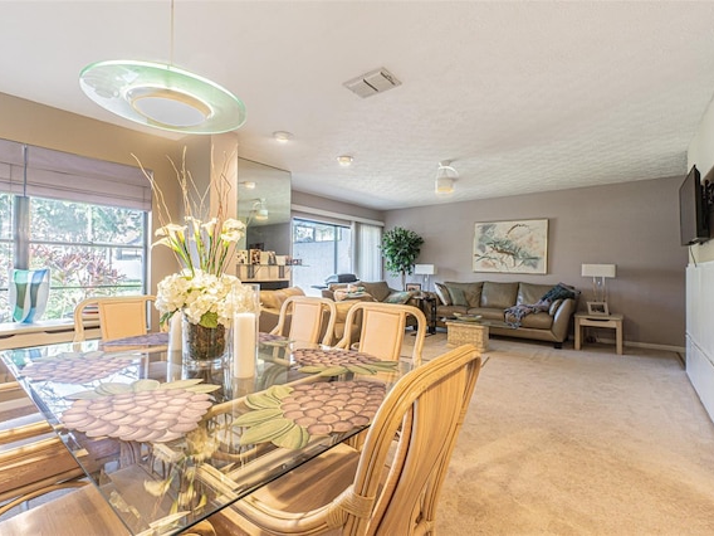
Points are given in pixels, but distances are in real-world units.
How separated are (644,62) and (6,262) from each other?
5.04m

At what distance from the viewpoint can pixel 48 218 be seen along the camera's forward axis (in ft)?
10.4

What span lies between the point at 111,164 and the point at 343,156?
2.39 metres

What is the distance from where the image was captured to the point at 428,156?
4195 millimetres

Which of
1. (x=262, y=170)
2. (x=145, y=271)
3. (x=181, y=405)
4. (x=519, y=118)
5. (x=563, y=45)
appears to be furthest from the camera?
(x=262, y=170)

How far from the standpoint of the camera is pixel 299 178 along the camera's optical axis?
5.32 metres

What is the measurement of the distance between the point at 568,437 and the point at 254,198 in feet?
13.0

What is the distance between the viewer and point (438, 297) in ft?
21.4

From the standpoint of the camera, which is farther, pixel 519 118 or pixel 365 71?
pixel 519 118

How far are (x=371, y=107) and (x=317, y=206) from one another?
11.9 feet

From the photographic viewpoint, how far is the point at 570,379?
3616 mm

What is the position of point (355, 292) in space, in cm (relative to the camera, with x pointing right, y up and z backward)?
(-3, -39, -561)

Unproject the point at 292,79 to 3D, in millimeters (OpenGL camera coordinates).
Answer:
(-464, 1353, -2527)

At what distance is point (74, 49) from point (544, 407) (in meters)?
4.19

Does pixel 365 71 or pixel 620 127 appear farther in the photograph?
pixel 620 127

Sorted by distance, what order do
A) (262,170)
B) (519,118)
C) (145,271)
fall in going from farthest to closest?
(262,170) → (145,271) → (519,118)

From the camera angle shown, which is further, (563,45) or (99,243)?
(99,243)

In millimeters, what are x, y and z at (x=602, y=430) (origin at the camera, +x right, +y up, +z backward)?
(1729, -1143, -2460)

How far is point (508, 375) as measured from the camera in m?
3.74

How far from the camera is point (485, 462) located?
2.05m

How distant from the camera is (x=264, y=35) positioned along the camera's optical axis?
2043 mm

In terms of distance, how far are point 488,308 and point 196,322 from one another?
546 centimetres

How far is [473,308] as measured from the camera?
241 inches
